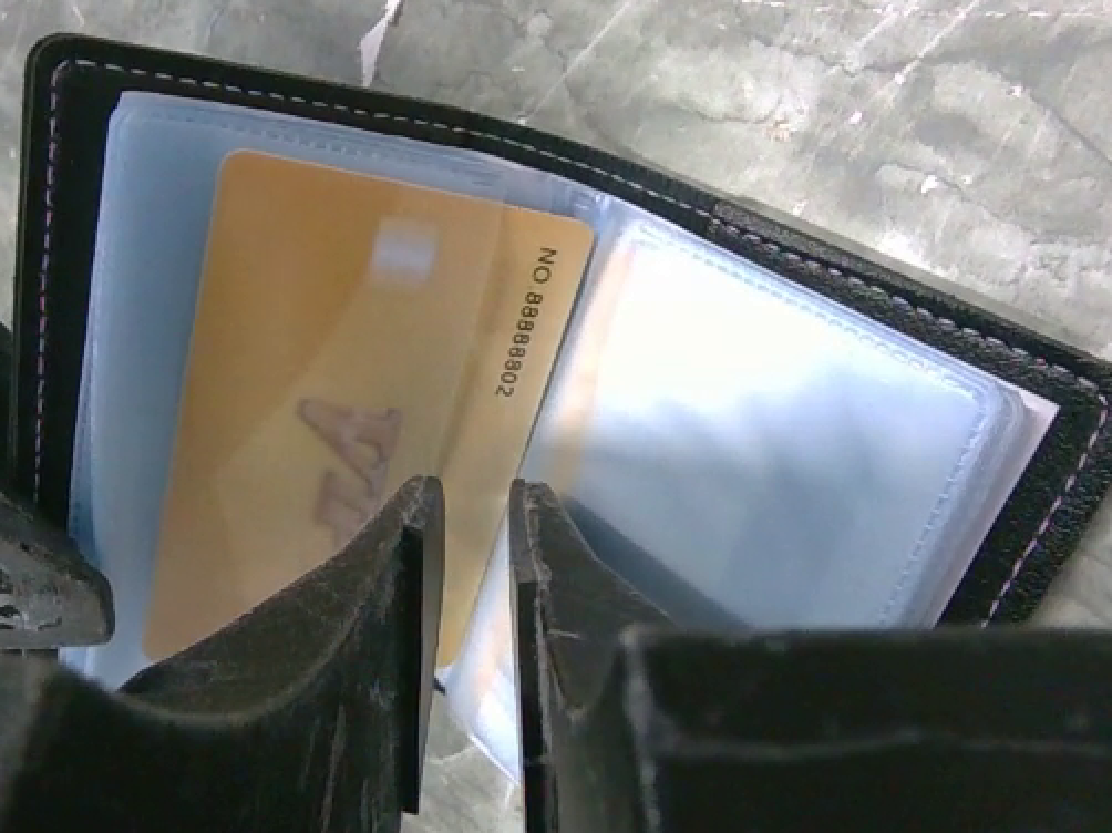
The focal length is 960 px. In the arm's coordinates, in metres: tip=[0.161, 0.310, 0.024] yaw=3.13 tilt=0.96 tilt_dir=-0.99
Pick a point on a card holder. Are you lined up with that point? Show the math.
Card holder: pixel (1022, 417)
Where the gripper would land if it went straight down: (543, 486)
Error right in the image ≈ 0.073 m
Error up in the image ≈ 0.019 m
Image right, in the arm's axes = (cos(yaw), sin(yaw)) = (cos(3.13), sin(3.13)) = (-1.000, 0.012)
Image up, in the arm's axes = (-sin(yaw), cos(yaw)) = (-0.012, -1.000)
Move = error right * image right + error up * image up = 0.073 * (-1.000, 0.012) + 0.019 * (-0.012, -1.000) = (-0.073, -0.018) m
Target = tip + move = (0.161, 0.310) + (-0.073, -0.018) = (0.088, 0.292) m
Length of the move = sqrt((-0.073)^2 + (-0.018)^2) = 0.075 m
Lined up (within 0.02 m)? 0.075 >= 0.02, so no
